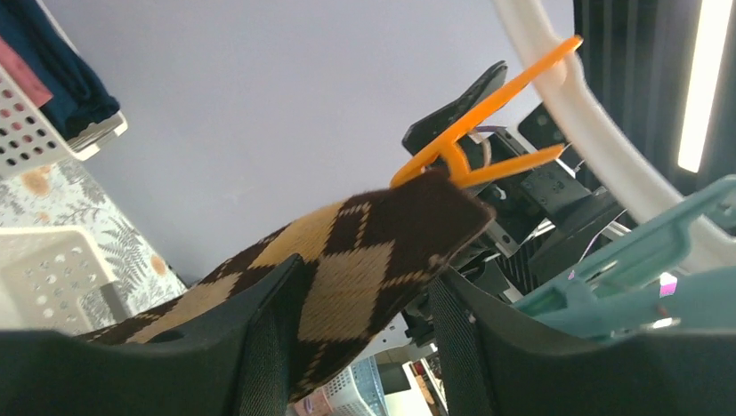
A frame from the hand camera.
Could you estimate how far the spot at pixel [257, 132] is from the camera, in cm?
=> 73.9 centimeters
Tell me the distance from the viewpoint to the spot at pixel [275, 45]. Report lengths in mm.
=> 682 millimeters
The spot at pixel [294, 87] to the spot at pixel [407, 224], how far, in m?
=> 0.650 meters
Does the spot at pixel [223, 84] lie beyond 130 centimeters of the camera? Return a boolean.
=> false
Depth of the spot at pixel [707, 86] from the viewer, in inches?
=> 66.7 inches
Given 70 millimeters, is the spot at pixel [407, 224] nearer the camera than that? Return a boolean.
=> false
